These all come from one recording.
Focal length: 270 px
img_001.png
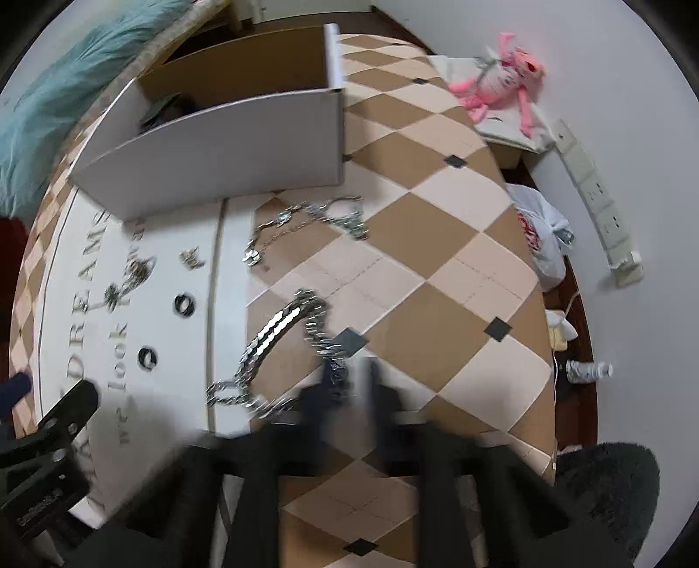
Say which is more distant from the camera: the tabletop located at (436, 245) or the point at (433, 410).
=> the tabletop located at (436, 245)
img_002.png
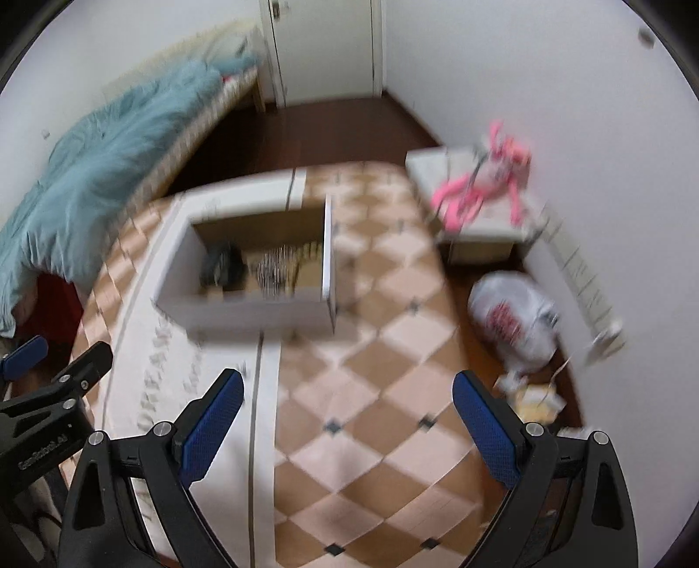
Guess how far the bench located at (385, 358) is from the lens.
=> 0.250 meters
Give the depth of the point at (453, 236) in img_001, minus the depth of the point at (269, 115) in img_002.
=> -1.608 meters
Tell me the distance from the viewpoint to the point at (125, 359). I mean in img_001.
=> 0.126 meters
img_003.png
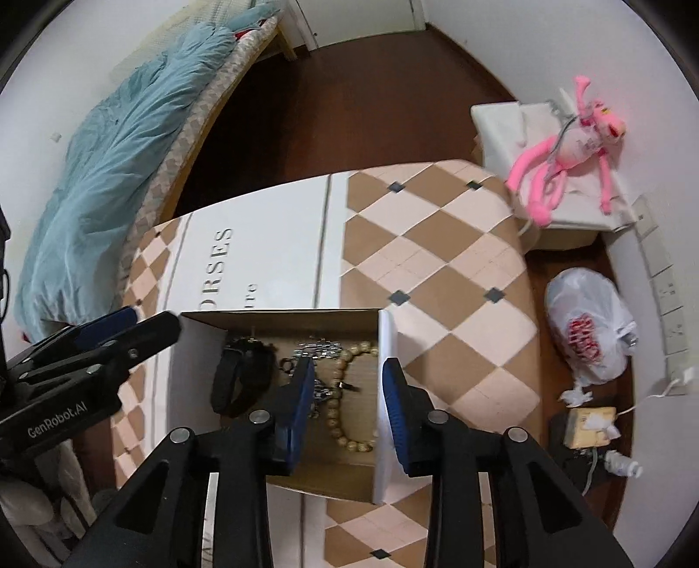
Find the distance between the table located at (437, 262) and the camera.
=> 0.226 meters
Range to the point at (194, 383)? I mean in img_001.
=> 0.124 meters
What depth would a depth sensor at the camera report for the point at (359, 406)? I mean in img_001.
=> 0.123 meters
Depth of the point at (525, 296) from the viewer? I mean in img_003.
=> 0.195 meters
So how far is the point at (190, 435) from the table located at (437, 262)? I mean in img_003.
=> 0.219 meters
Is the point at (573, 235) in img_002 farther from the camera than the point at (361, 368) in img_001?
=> yes
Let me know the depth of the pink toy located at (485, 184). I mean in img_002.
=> 0.692 meters
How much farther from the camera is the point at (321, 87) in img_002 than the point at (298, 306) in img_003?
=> 1.543 meters
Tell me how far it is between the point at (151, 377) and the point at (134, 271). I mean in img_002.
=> 0.199 meters
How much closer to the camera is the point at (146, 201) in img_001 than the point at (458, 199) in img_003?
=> 0.102 meters
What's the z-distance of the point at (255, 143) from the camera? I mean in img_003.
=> 1.082 meters
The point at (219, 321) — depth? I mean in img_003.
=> 0.219 meters
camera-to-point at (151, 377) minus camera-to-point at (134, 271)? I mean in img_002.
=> -0.090 meters
